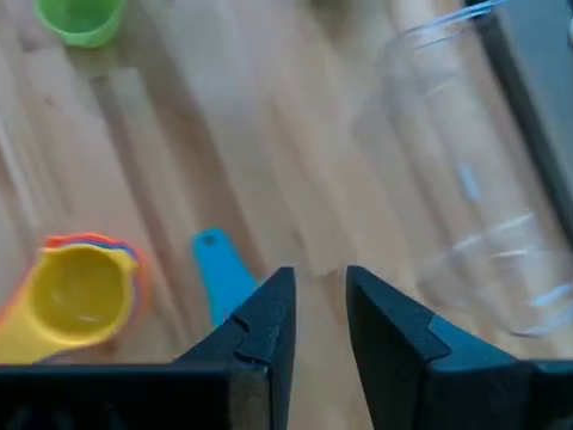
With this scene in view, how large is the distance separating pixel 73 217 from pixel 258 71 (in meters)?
0.22

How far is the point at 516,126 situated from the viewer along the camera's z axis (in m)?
0.43

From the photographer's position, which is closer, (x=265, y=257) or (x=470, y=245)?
(x=265, y=257)

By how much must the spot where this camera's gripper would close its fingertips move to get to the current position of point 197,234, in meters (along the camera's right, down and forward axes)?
(-0.093, -0.001, 0.245)

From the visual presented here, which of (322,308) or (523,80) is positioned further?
(523,80)

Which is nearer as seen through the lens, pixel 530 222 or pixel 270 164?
pixel 270 164

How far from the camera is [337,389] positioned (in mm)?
363

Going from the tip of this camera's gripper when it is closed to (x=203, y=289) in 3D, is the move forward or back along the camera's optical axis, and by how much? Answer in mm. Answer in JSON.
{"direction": "forward", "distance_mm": 243}

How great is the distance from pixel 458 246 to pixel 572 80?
5.291 ft

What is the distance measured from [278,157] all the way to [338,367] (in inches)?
8.25

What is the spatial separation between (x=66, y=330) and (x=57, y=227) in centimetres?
9.7

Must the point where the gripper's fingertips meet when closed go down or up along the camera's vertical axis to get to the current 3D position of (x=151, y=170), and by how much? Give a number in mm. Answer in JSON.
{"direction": "up", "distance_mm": 60}

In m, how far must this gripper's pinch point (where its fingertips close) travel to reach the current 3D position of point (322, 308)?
0.27

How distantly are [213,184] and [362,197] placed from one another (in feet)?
0.49

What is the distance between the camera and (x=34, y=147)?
1.115ft

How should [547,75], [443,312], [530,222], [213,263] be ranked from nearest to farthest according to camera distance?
[213,263] → [443,312] → [530,222] → [547,75]

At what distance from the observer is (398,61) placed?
16.34 inches

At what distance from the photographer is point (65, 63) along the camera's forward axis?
13.90 inches

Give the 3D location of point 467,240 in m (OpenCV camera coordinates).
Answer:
(0.191, 0.027, 0.405)

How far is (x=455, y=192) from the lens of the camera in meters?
0.41

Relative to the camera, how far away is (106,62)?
1.180 feet

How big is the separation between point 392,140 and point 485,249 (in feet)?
0.50

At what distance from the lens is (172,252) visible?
0.35m

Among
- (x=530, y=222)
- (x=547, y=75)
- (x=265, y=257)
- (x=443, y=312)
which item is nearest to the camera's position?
(x=265, y=257)

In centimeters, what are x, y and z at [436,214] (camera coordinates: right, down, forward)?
(15.7, -0.1, 40.2)

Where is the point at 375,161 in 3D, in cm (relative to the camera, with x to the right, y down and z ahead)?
(9.1, -5.5, 39.6)

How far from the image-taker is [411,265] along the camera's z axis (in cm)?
39.0
